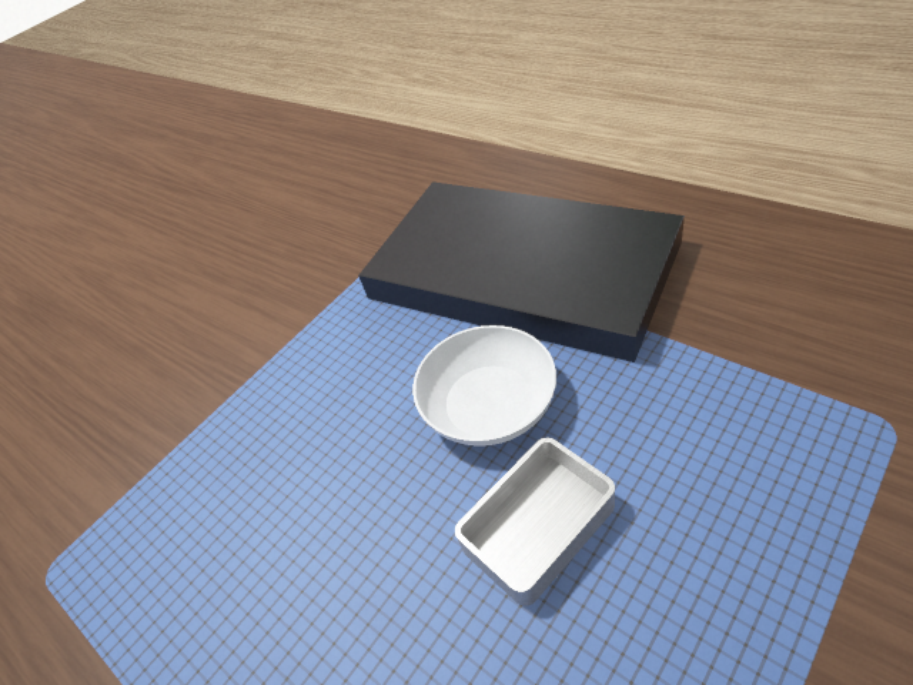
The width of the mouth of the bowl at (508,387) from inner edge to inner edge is 0.08 m.
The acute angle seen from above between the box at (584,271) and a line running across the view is 27 deg.
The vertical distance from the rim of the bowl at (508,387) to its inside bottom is 0.02 m.
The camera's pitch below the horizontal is 47 deg.
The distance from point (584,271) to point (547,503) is 0.16 m.
